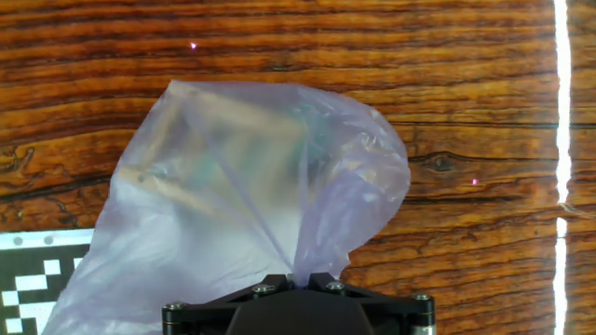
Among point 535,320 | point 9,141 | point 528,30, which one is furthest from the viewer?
point 535,320

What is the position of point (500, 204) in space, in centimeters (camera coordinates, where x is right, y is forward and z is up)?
(25.3, 53.7, -3.9)

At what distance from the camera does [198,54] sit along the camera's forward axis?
48.1 centimetres

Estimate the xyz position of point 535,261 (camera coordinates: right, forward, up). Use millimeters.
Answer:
(306, 551, -114)

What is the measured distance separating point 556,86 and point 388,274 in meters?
0.315

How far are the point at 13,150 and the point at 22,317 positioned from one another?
0.638 feet

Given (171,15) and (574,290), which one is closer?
(171,15)

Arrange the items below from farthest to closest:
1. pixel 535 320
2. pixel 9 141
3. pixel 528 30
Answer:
pixel 535 320 → pixel 528 30 → pixel 9 141

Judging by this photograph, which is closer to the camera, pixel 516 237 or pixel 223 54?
pixel 223 54

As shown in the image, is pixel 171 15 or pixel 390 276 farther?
pixel 390 276

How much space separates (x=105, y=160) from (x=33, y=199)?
93 mm

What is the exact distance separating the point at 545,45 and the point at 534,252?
0.862 feet

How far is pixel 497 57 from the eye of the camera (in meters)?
0.514

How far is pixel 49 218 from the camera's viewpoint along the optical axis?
48.5 centimetres

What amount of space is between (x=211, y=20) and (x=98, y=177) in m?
0.221

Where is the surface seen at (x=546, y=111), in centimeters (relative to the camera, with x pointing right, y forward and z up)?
(30.6, 52.8, 7.8)

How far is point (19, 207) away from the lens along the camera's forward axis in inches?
18.88

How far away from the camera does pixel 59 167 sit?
480mm

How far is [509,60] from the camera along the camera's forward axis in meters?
0.516

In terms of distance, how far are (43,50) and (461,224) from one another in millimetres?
532

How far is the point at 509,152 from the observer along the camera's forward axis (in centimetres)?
53.0

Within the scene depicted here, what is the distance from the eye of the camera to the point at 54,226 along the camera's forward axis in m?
0.486

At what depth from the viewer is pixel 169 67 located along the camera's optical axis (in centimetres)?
47.9
